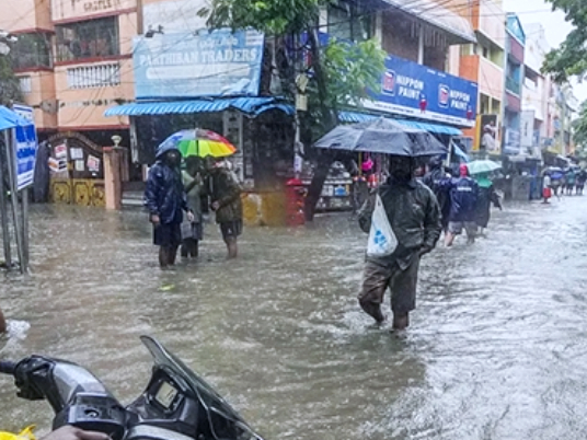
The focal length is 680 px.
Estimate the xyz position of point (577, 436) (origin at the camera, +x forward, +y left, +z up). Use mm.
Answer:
(3909, -1711, -1300)

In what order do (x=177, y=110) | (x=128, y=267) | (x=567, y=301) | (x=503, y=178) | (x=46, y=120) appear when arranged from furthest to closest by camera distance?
(x=503, y=178)
(x=46, y=120)
(x=177, y=110)
(x=128, y=267)
(x=567, y=301)

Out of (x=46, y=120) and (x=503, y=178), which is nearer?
(x=46, y=120)

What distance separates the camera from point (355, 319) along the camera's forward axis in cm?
686

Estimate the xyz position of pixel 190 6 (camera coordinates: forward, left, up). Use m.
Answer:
(18.14, 2.57, 5.40)

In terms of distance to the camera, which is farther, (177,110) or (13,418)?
(177,110)

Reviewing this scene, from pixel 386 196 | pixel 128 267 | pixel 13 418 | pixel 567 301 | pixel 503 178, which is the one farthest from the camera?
pixel 503 178

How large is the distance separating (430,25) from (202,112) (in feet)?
32.1

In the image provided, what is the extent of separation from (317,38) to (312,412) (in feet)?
41.7

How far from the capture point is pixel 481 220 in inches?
556

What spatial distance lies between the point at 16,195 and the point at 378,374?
553cm

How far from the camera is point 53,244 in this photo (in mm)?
12648

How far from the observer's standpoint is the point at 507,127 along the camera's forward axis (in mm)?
37384

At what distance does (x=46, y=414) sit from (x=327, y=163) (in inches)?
541

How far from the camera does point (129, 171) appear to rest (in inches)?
818

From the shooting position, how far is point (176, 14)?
1845 centimetres

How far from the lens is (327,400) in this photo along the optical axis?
4.59 meters

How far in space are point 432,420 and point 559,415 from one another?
847mm

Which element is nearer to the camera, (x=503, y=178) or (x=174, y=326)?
(x=174, y=326)

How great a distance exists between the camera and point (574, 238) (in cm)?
1433

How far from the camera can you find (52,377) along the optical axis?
1.88 metres

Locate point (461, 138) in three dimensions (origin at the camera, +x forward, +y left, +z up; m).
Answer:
(26.43, -6.58, 3.15)

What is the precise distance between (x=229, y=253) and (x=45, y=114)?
1381cm
